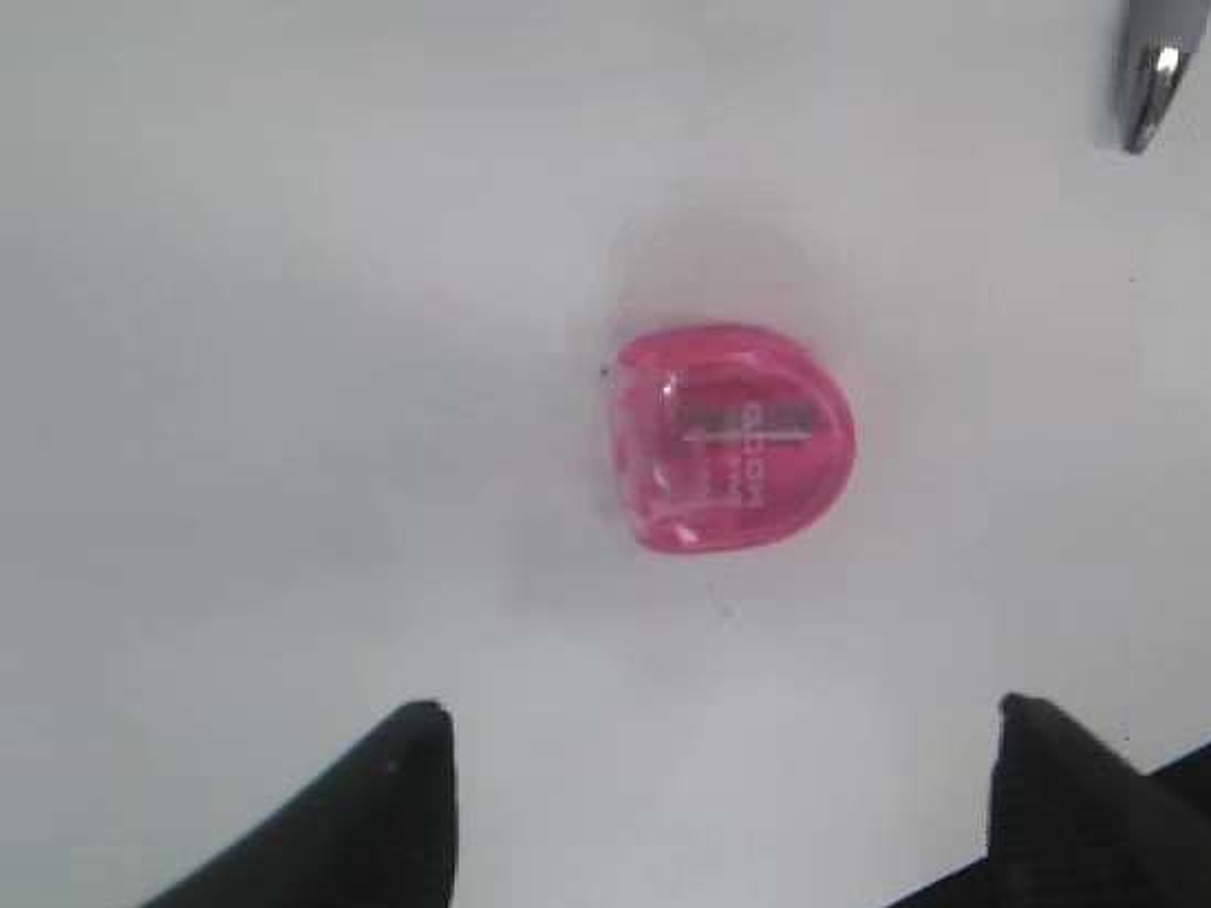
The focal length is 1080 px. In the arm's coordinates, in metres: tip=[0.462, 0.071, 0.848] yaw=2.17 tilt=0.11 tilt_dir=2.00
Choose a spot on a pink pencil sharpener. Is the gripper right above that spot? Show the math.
Pink pencil sharpener: pixel (733, 428)
Where the gripper would land: (681, 527)
Offset right in the image ≈ 0.009 m
Offset up in the image ≈ 0.017 m
Image right, in the arm's axes = (cos(yaw), sin(yaw)) = (cos(2.17), sin(2.17)) = (-0.564, 0.826)
Image up, in the arm's axes = (-sin(yaw), cos(yaw)) = (-0.826, -0.564)
Move = offset right · image right + offset up · image up = 0.009 · (-0.564, 0.826) + 0.017 · (-0.826, -0.564) = (-0.019, -0.002) m
New position = tip + move = (0.462, 0.071) + (-0.019, -0.002) = (0.443, 0.069) m
Distance to move = √((-0.019)² + (-0.002)²) = 0.019 m
Lined up (within 0.02 m)? 0.019 < 0.02, so yes
